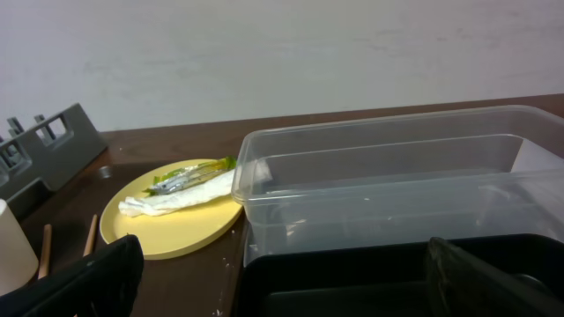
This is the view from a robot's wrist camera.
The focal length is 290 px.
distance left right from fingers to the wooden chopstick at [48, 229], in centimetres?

left: 30.1 cm

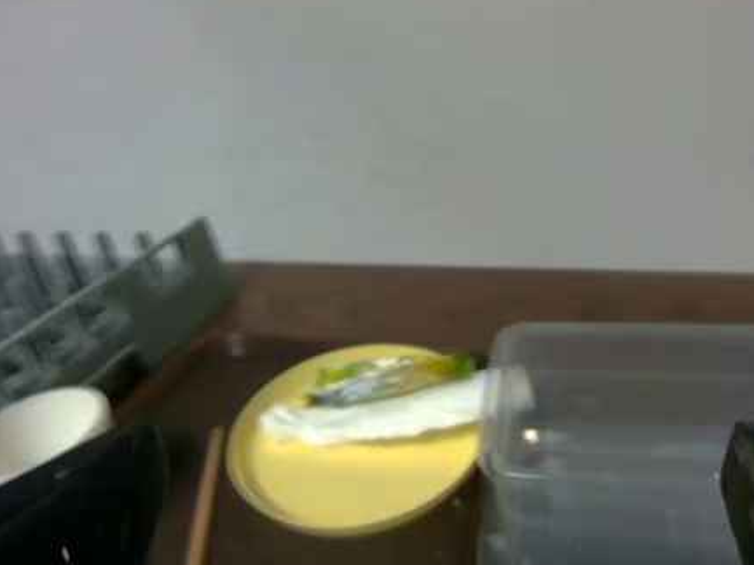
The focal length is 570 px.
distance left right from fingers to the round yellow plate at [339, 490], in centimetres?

left: 6.6 cm

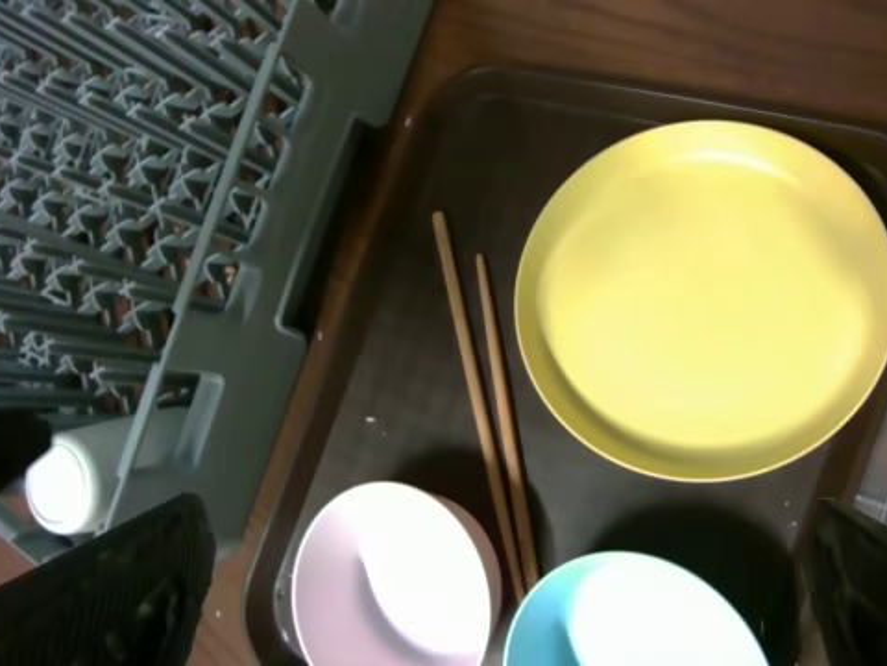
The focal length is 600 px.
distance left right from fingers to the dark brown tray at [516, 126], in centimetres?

right: 0.7 cm

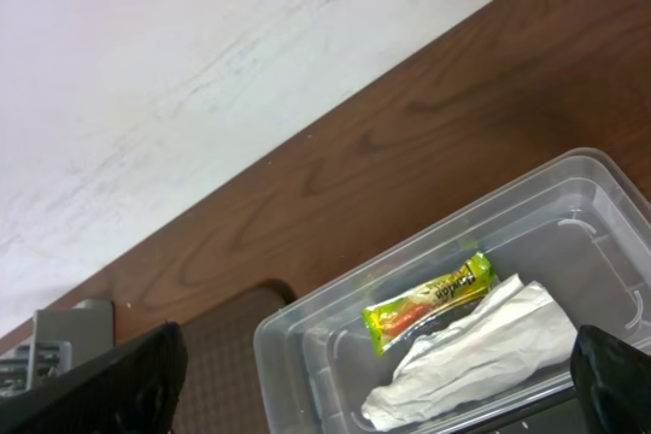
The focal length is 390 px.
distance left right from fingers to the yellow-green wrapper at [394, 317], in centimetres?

right: 1.8 cm

